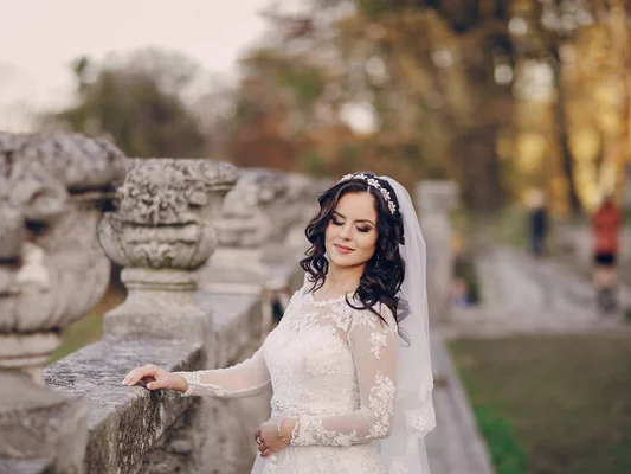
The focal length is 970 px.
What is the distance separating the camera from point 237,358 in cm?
527

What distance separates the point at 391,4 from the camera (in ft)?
88.4

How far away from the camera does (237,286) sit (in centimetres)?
612

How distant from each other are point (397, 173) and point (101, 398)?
25101 millimetres

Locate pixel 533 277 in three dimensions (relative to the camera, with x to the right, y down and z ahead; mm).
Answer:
(5051, 947, 22597)

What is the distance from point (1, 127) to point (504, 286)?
1264 centimetres

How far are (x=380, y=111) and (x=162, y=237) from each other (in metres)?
24.1

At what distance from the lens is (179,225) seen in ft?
13.0

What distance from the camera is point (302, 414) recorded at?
3.37 metres

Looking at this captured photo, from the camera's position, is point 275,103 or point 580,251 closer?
point 580,251

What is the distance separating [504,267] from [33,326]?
78.3ft

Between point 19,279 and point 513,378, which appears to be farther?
point 513,378

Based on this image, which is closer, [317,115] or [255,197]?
[255,197]

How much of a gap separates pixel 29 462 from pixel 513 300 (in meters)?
17.4

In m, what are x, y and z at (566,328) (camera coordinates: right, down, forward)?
(3.71, 1.36, 14.41)

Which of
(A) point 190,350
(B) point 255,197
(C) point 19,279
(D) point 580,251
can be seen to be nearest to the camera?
(C) point 19,279

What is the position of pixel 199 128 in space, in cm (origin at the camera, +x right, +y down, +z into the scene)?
(-380, -355, 3182)

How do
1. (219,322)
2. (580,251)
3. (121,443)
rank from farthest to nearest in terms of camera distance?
(580,251), (219,322), (121,443)

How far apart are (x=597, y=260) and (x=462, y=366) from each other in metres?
4.90

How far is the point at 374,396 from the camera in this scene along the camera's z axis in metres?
3.16

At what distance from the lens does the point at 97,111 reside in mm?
27194

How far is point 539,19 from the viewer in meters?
26.9

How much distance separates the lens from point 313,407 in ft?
11.0
